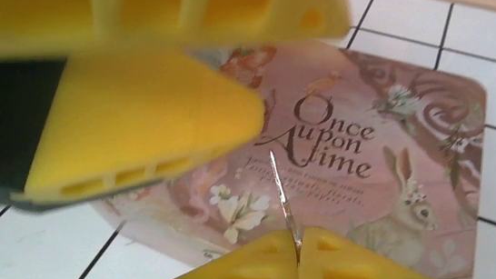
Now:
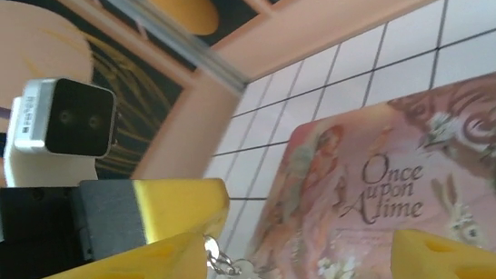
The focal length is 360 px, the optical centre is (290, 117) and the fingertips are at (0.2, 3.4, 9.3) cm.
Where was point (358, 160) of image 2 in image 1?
[291, 91]
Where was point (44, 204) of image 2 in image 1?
out of view
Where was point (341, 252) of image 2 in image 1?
[249, 185]
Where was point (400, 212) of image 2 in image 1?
[341, 166]
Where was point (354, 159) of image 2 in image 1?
[286, 89]
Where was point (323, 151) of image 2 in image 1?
[243, 62]
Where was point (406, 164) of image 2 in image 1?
[355, 119]
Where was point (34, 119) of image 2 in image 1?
out of view
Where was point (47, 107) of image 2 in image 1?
out of view
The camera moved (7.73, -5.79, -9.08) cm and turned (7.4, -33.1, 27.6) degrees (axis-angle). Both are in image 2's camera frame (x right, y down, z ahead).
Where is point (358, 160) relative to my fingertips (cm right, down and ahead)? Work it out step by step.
Same point in image 1: (291, 91)
Lens distortion: small
Without the rotation = (291, 91) rotated by (-7.4, 33.1, -27.6) degrees = (513, 83)
Shift in x = 513 - 358 = 155 px
Pixels from centre = 513 - 290 = 223 px
Depth = (focal length · move right - pixels from centre · move ahead) / shift = (360 · 7.73 - 223 · (-9.08)) / 155 = (2782.8 - (-2024.84)) / 155 = 4807.64 / 155 = 31.0 cm
Right of the camera = (x - centre x) · depth / focal length = (358 - 290) · 31.0 / 360 = 5.9 cm
Down from the camera = (y - centre y) · depth / focal length = (160 - 117) · 31.0 / 360 = 3.7 cm
From the fingertips = (right, down, depth) - fingertips = (5.9, 3.7, 31.0) - (0.2, 3.4, 9.3) = (5.7, 0.3, 21.7) cm
Is that point where the fingertips would close? no
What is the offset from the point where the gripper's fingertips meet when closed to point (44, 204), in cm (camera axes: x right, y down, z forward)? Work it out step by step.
Same point in image 1: out of view, so can't triangulate
Depth by eye ≈ 16.8 cm
Right of the camera = (x - centre x) · depth / focal length = (44 - 290) · 16.8 / 360 = -11.5 cm
Down from the camera = (y - centre y) · depth / focal length = (204 - 117) · 16.8 / 360 = 4.1 cm
From the fingertips = (right, down, depth) - fingertips = (-11.5, 4.1, 16.8) - (0.2, 3.4, 9.3) = (-11.7, 0.7, 7.5) cm
Is that point where the fingertips would close? no
